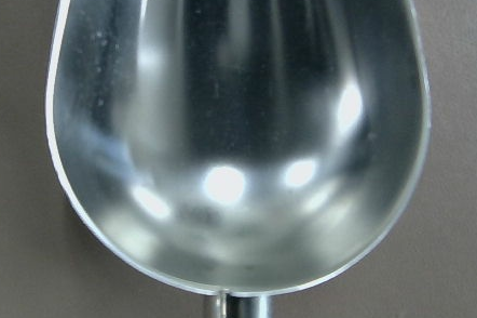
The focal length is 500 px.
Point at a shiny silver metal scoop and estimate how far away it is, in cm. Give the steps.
Location: (237, 93)
Opposite edges: (48, 130), (427, 130)
Apparent span = 427 - 48 = 379 px
Real span ≈ 11.1 cm
Distance from the camera = focal length · real span / apparent span = 500 · 11.1 / 379 = 14.6 cm
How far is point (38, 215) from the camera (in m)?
0.17
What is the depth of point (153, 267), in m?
0.13
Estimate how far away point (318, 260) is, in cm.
13.3
